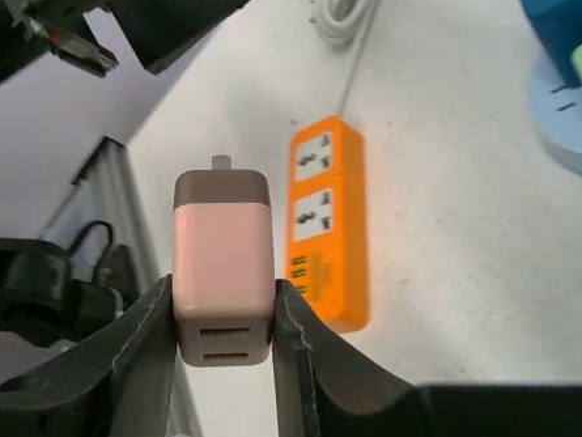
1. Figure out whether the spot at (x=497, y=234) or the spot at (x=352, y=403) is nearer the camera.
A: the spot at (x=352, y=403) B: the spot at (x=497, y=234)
A
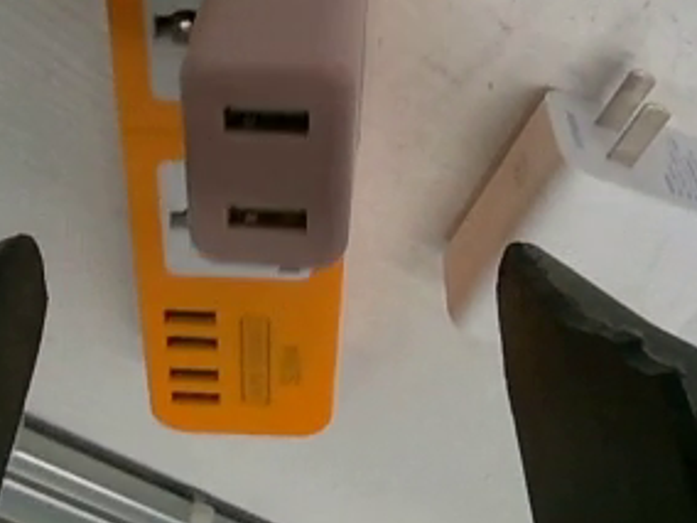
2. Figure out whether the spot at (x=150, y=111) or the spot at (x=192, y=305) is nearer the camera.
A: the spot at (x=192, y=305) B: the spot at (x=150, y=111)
B
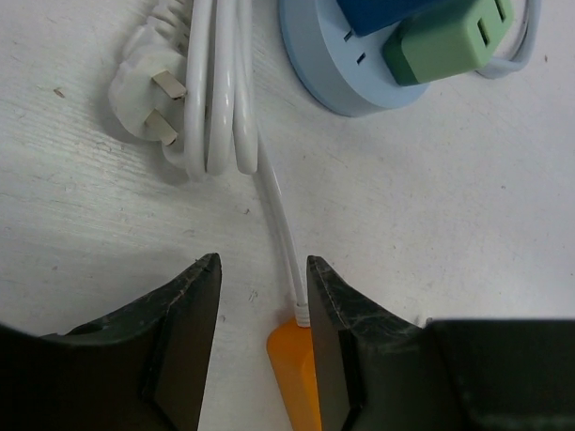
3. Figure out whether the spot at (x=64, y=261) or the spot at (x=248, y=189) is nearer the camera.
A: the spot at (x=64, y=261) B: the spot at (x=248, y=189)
A
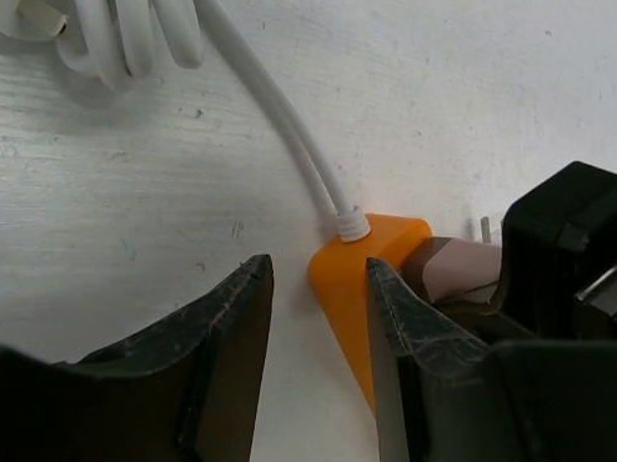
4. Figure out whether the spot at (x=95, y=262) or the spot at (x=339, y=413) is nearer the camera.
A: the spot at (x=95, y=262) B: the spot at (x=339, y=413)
A
